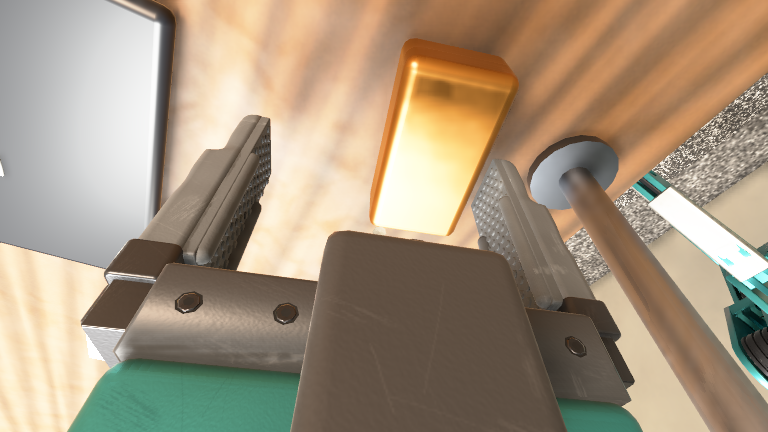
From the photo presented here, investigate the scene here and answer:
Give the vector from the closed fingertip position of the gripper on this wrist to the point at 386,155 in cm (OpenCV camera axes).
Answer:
(0.3, -0.3, -0.6)

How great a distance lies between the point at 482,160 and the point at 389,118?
0.04m

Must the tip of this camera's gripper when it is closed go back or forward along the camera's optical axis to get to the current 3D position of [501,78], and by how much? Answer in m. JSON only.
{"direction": "back", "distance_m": 0.029}

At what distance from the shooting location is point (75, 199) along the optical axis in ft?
0.62

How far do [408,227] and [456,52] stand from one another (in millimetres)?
81

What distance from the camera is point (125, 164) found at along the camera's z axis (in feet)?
0.57

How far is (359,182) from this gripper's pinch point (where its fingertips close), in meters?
0.04

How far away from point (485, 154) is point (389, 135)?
4.1 cm

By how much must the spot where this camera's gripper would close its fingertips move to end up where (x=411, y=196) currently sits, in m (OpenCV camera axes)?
(0.015, 0.014, 0.006)

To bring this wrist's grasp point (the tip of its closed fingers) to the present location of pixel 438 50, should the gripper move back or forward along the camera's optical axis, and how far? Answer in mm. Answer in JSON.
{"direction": "back", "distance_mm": 23}

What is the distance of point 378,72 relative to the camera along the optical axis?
155 mm

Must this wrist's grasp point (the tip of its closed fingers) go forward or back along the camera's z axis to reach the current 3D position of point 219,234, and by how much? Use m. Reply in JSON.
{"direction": "back", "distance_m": 0.063}

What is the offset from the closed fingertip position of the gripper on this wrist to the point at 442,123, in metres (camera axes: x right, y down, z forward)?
(0.025, -0.014, -0.018)

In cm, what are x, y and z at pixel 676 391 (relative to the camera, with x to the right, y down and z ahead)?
(88.5, 53.1, 105.9)

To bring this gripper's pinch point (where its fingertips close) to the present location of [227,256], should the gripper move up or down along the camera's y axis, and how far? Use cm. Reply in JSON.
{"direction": "down", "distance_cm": 3.6}

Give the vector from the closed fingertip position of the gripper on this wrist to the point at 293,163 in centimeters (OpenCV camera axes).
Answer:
(-4.6, -0.5, 3.0)

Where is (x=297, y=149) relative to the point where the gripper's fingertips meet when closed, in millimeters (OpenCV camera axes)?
(-43, -12, 24)

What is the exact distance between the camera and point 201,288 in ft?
0.22

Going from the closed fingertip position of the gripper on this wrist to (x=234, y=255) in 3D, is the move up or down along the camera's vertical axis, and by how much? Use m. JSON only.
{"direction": "down", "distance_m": 0.036}

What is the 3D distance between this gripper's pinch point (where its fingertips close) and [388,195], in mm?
15
